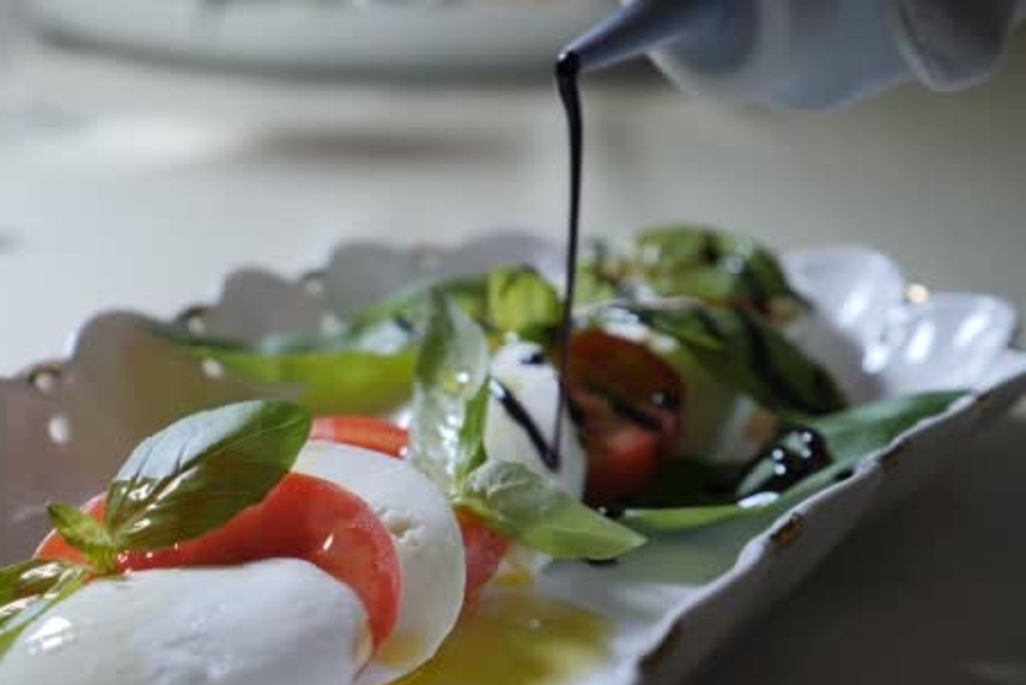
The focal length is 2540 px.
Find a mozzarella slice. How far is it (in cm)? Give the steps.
Location: (412, 549)
Edges: (371, 451), (433, 654)
Apparent size = sqrt((433 - 371)**2 + (654 - 451)**2) = 212 px
Actual size ~ 3.7 cm
Depth = focal length * actual size / apparent size = 2540 * 3.7 / 212 = 44.3 cm
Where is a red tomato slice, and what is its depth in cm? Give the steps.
Location: (287, 533)
Edges: (51, 533), (392, 551)
Apparent size = sqrt((392 - 51)**2 + (551 - 533)**2) = 341 px
Actual size ~ 5.9 cm
Depth = focal length * actual size / apparent size = 2540 * 5.9 / 341 = 43.9 cm
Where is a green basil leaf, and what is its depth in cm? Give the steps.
Location: (842, 458)
Edges: (629, 522), (961, 392)
Apparent size = sqrt((961 - 629)**2 + (522 - 392)**2) = 357 px
Actual size ~ 7.2 cm
Depth = focal length * actual size / apparent size = 2540 * 7.2 / 357 = 51.2 cm
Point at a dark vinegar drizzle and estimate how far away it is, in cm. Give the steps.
Location: (574, 228)
Edges: (556, 465), (574, 55)
Apparent size = sqrt((574 - 556)**2 + (465 - 55)**2) = 410 px
Actual size ~ 7.9 cm
Depth = focal length * actual size / apparent size = 2540 * 7.9 / 410 = 48.9 cm
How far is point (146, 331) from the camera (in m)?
0.551
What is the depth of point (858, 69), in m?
0.493
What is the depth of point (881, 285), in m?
0.592
